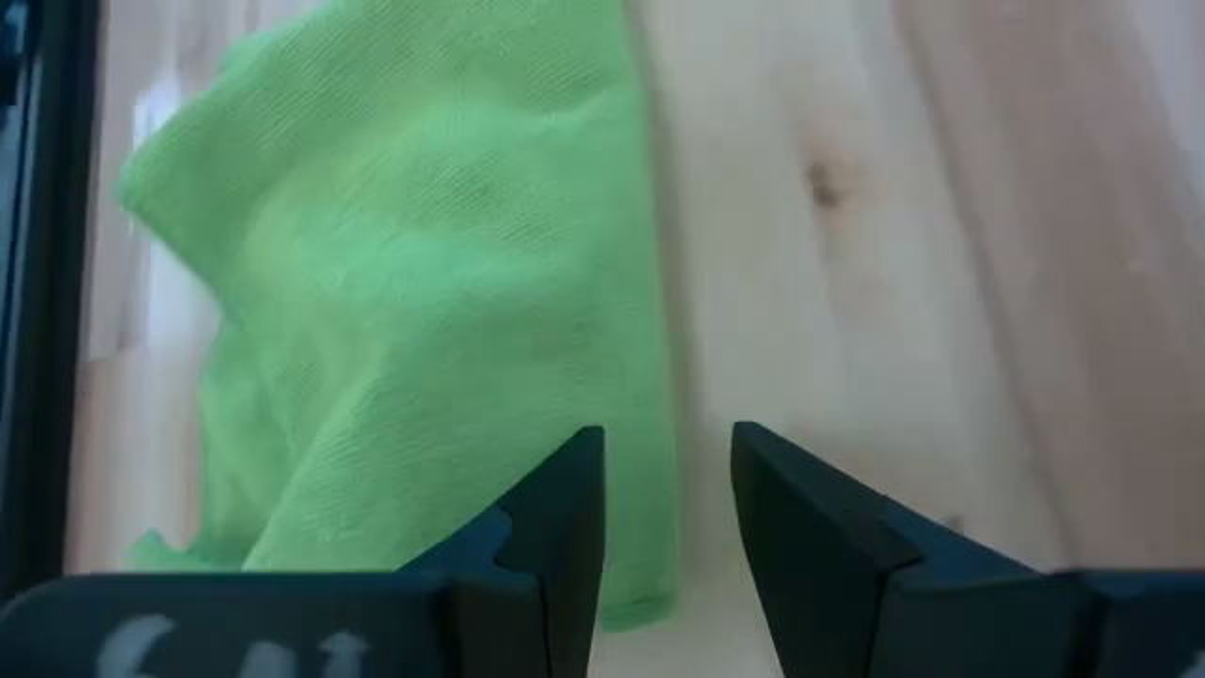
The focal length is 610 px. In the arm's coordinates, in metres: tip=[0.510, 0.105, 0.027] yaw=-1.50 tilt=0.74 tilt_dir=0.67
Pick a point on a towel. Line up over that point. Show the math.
Towel: at (435, 283)
Where the gripper would land: (706, 458)
Gap right in the picture ≈ -0.050 m
Gap up in the picture ≈ 0.039 m
Picture right, in the arm's axes = (cos(yaw), sin(yaw)) = (cos(-1.50), sin(-1.50)) = (0.071, -0.997)
Picture up, in the arm's axes = (-sin(yaw), cos(yaw)) = (0.997, 0.071)
Move = gap right × picture right + gap up × picture up = -0.050 × (0.071, -0.997) + 0.039 × (0.997, 0.071) = (0.035, 0.053) m
New position = tip + move = (0.510, 0.105) + (0.035, 0.053) = (0.545, 0.158) m
Length of the move = √(0.035² + 0.053²) = 0.064 m
Lined up to begin with (within 0.02 m)? 0.064 ≥ 0.02, so no
